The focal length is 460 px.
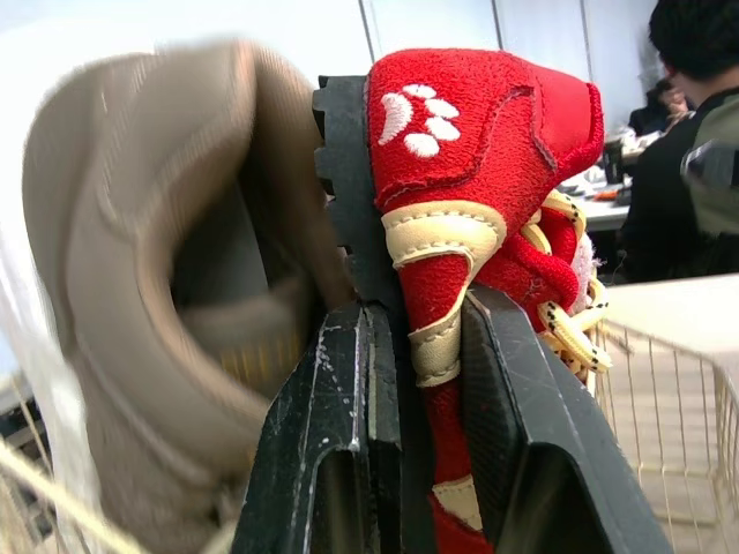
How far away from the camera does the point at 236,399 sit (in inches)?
3.55

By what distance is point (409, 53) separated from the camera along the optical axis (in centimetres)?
9.0

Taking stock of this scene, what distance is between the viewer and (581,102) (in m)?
0.097

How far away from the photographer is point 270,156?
4.05 inches

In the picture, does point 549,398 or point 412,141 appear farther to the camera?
point 412,141

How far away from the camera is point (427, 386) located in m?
0.087

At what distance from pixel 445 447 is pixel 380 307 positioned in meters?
0.031

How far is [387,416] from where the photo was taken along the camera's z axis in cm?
6.4

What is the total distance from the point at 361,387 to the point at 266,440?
0.015 m

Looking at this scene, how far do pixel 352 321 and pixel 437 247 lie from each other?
0.020 metres

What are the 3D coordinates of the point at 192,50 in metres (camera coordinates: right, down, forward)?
(-0.037, -0.046, 0.092)

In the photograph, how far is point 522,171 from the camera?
0.286 ft

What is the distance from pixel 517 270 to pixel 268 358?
6.2 cm

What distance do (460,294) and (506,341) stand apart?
0.048 feet

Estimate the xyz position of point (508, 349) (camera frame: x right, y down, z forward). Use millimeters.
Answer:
(21, 12, 70)

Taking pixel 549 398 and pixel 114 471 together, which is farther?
pixel 114 471

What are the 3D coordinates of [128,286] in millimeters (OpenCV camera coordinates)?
(-48, 3, 89)

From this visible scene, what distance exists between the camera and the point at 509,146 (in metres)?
0.086

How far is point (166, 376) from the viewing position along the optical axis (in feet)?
0.294

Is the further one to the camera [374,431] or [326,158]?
[326,158]

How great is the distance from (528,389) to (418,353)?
0.026m
